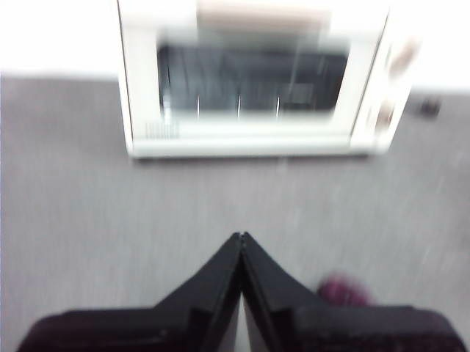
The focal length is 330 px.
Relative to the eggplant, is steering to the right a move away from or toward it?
Toward.

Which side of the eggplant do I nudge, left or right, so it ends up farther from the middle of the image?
Left.

